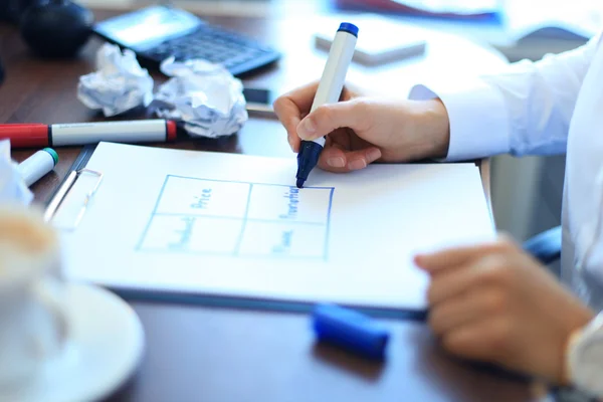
Q: Report the point-to-point distance between the clipboard at 186,295 and the blue marker pen at 329,92.
[a] 461 mm
[b] 228 mm
A: [b]
Q: I'd like the distance from the camera to the clipboard at 186,295.
[a] 1027 mm
[b] 416 mm
[c] 653 mm
A: [c]
Q: How far does the camera sit from the shirt cuff at 470,117?
[a] 1621 mm
[b] 835 mm
A: [b]
Q: Let me know the depth of the crumpled paper ball at 202,97.
[a] 4289 mm
[b] 844 mm
[c] 2495 mm
[d] 1451 mm
A: [b]
Q: Which of the blue marker pen at 329,92 or the calculator at 183,40 is the shorter distance from the camera?
[a] the blue marker pen
[b] the calculator
A: [a]
Q: How far does the camera sit from pixel 190,125?
[a] 1752 mm
[b] 839 mm
[c] 3656 mm
[d] 402 mm
A: [b]
